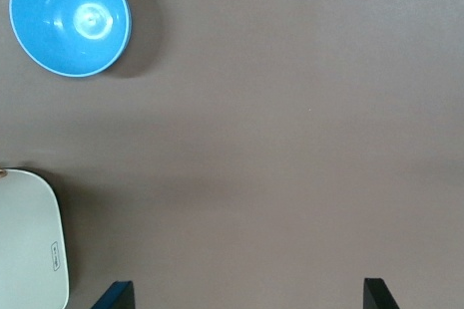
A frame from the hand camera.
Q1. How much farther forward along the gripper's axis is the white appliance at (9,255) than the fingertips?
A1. 26.8 centimeters or so.

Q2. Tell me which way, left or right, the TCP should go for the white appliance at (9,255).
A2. Looks like left.

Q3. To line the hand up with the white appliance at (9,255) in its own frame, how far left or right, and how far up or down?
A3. It's 29.6 centimeters left and 9.4 centimeters down in the gripper's frame.

